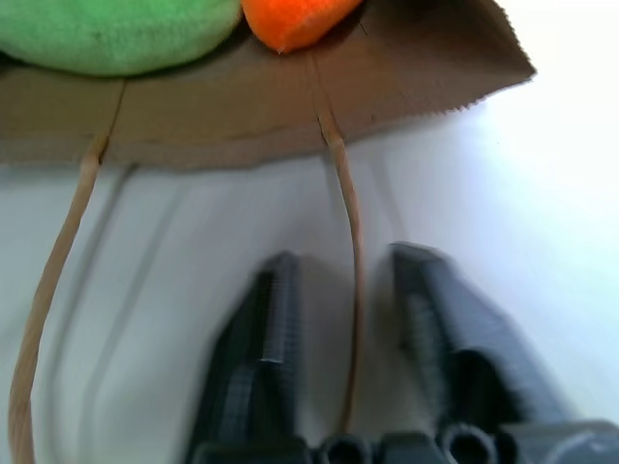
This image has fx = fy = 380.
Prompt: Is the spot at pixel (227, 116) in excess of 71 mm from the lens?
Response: Yes

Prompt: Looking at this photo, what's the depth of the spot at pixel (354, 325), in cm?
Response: 9.6 cm

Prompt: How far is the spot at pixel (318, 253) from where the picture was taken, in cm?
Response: 10.8 cm

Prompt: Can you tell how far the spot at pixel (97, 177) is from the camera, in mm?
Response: 124 mm

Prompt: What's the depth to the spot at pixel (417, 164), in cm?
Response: 11.8 cm

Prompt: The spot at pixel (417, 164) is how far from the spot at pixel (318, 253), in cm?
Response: 4.2 cm

